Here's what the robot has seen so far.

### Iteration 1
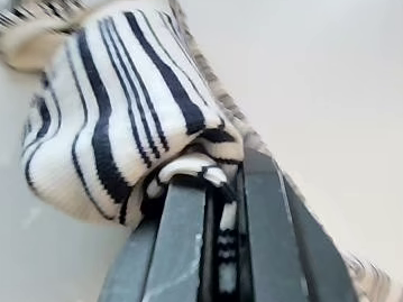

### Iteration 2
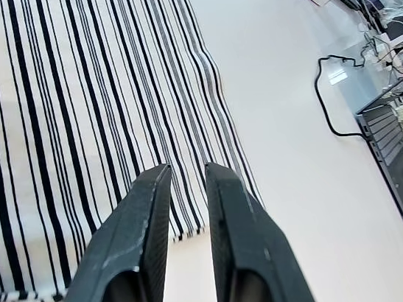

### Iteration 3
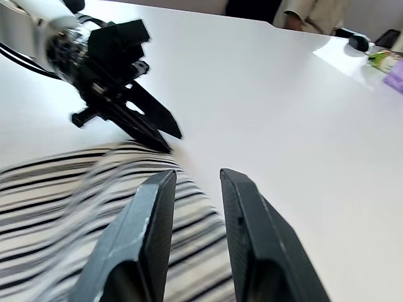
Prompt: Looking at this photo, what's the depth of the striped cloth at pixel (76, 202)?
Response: about 16.6 cm

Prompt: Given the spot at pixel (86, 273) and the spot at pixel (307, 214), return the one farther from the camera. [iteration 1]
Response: the spot at pixel (86, 273)

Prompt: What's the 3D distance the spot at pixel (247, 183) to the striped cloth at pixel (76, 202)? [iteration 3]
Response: about 15.7 cm

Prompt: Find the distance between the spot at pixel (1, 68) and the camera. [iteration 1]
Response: about 20.8 cm

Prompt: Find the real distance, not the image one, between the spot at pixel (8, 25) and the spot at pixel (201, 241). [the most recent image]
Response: about 28.3 cm

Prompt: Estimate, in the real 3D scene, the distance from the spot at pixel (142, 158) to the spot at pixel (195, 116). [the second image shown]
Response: about 6.9 cm

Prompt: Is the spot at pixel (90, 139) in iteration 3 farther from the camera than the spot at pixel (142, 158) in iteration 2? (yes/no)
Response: yes

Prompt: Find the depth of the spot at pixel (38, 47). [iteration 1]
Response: about 21.1 cm

